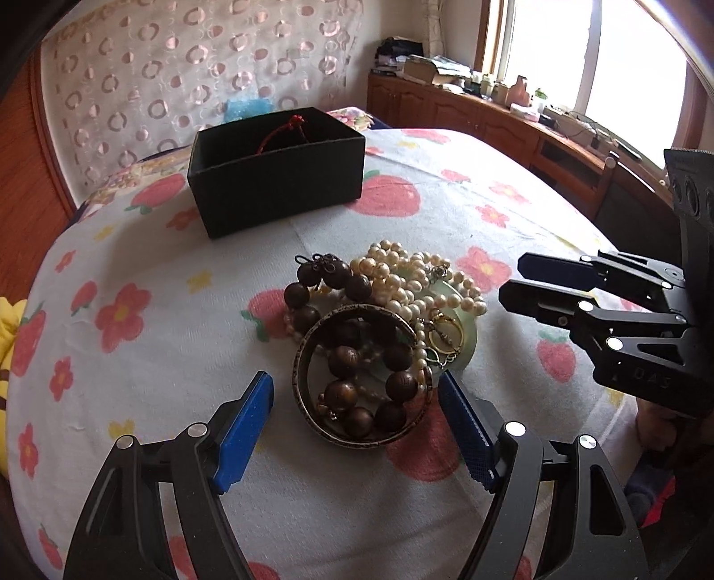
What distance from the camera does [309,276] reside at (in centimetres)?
14.0

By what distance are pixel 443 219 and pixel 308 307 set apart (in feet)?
0.461

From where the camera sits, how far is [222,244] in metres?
0.180

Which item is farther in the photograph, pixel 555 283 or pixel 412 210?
pixel 412 210

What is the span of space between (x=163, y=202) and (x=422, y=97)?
5.809 feet

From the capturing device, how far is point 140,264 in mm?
167

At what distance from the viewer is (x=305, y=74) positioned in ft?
4.778

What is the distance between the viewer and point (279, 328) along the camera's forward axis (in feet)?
0.467

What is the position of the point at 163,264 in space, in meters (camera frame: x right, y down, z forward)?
(-0.144, -0.029, 0.167)

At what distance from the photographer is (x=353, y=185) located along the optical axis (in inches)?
8.05

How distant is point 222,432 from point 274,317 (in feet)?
0.264

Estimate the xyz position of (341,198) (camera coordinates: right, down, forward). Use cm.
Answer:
(-1.2, -8.4, 20.9)

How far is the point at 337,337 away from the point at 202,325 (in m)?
0.081

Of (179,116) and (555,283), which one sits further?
(179,116)

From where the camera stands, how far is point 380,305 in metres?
0.127

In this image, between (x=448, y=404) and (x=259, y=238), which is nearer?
(x=448, y=404)

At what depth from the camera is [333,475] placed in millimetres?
99
